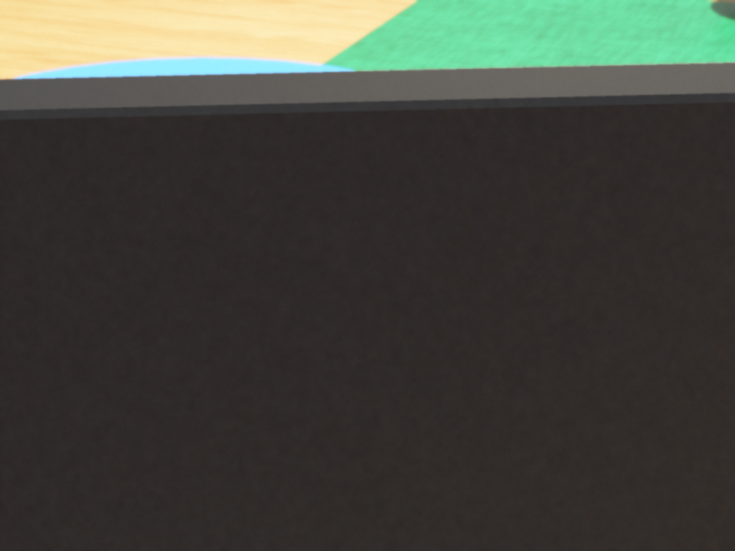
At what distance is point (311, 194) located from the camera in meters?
0.349

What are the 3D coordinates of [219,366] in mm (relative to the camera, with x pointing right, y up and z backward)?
(-26, -16, -388)

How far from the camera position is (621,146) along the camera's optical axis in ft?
1.127

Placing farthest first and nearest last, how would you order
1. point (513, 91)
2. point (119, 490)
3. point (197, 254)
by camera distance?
point (119, 490)
point (197, 254)
point (513, 91)

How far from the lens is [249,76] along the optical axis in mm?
335

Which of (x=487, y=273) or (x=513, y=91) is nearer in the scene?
(x=513, y=91)

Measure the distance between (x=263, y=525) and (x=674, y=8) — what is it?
0.747 m

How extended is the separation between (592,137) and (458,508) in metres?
0.116

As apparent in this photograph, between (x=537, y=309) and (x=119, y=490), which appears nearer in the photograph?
(x=537, y=309)

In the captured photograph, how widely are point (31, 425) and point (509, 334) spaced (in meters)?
0.088

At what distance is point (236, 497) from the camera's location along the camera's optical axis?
426 millimetres

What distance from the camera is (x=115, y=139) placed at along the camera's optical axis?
33.5 cm

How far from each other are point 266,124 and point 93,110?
0.085 feet

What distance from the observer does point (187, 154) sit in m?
0.339

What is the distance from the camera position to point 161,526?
0.433 meters

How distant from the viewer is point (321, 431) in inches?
16.05

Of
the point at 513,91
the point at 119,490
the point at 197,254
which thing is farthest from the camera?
the point at 119,490

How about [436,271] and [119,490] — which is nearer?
[436,271]

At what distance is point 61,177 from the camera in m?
0.342

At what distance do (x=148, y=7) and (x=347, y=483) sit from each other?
75.5 cm

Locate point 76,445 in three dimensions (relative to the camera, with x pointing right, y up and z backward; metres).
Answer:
(-0.053, -0.031, -0.407)

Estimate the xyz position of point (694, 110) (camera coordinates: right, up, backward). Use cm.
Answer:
(5.0, 2.5, -33.7)

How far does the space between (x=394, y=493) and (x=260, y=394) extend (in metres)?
0.045
